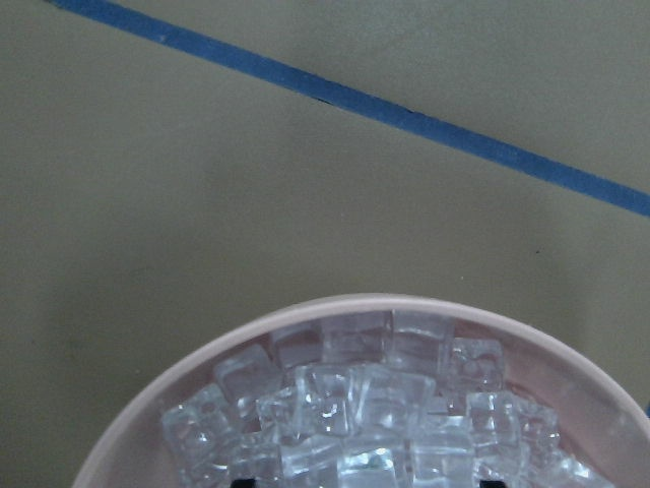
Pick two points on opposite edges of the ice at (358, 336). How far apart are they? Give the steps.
Physical size ≈ 2.4 cm
Opposite edges: (323, 338), (388, 336)
Size in pixels = √((388 - 323)² + (338 - 336)²) = 65 px
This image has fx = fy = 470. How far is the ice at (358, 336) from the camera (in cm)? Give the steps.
Distance from the camera = focal length · physical size / size in pixels = 470 · 2.4 / 65 = 17.4 cm
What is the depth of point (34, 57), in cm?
21.5
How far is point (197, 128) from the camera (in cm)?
22.0
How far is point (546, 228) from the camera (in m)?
0.228
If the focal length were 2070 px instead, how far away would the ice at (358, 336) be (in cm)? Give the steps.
Distance from the camera = focal length · physical size / size in pixels = 2070 · 2.4 / 65 = 76.4 cm
